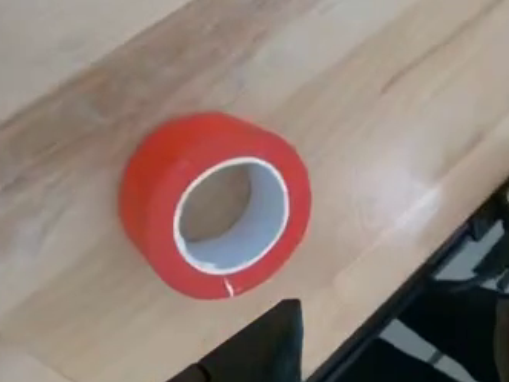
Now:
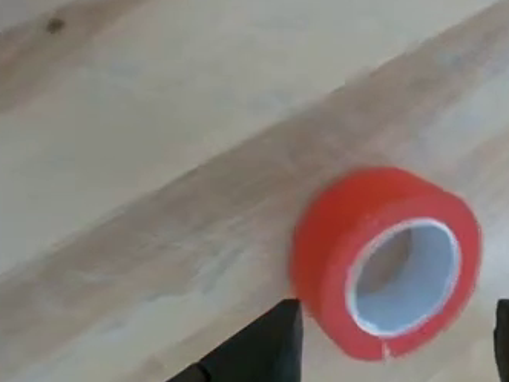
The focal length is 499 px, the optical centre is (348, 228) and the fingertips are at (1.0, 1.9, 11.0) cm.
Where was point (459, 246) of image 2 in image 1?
[284, 180]
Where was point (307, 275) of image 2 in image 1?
[134, 224]
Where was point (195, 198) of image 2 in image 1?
out of view
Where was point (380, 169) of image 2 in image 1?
[198, 115]
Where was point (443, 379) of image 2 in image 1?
[312, 310]
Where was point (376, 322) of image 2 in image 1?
[215, 262]
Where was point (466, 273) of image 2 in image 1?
[299, 206]
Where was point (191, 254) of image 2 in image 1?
[5, 219]
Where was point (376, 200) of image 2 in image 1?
[192, 145]
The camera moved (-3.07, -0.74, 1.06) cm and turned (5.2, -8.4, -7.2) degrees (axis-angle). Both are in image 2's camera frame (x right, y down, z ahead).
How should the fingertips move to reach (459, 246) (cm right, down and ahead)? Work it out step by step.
In image 1: (284, 180)
Lens distortion: small
Corrected for the turn = (284, 180) rotated by (-5.2, 8.4, 7.2) degrees = (361, 223)
Shift in x = 361 - 459 = -98 px
Pixels from centre = 361 - 348 = 13 px
Depth = (focal length * move right - pixels from centre * move ahead) / shift = (499 * (-3.07) - 13 * 1.06) / (-98) = (-1531.93 - 13.78) / (-98) = -1545.71 / (-98) = 15.8 cm
Right of the camera = (x - centre x) * depth / focal length = (459 - 348) * 15.8 / 499 = 3.5 cm
Down from the camera = (y - centre y) * depth / focal length = (246 - 228) * 15.8 / 499 = 0.6 cm
From the fingertips = (right, down, depth) - fingertips = (3.5, 0.6, 15.8) - (1.0, 1.9, 11.0) = (2.5, -1.3, 4.8) cm
Between the fingers? no
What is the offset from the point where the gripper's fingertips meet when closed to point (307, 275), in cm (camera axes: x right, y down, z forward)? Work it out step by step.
In image 1: (134, 224)
Lens distortion: small
Corrected for the turn = (134, 224) rotated by (-5.2, 8.4, 7.2) degrees = (215, 247)
Shift in x = 215 - 307 = -92 px
Pixels from centre = 215 - 348 = -133 px
Depth = (focal length * move right - pixels from centre * move ahead) / shift = (499 * (-3.07) - (-133) * 1.06) / (-92) = (-1531.93 - (-140.98)) / (-92) = -1390.95 / (-92) = 15.1 cm
Right of the camera = (x - centre x) * depth / focal length = (307 - 348) * 15.1 / 499 = -1.2 cm
Down from the camera = (y - centre y) * depth / focal length = (275 - 228) * 15.1 / 499 = 1.4 cm
From the fingertips = (right, down, depth) - fingertips = (-1.2, 1.4, 15.1) - (1.0, 1.9, 11.0) = (-2.2, -0.5, 4.1) cm
Between the fingers? no
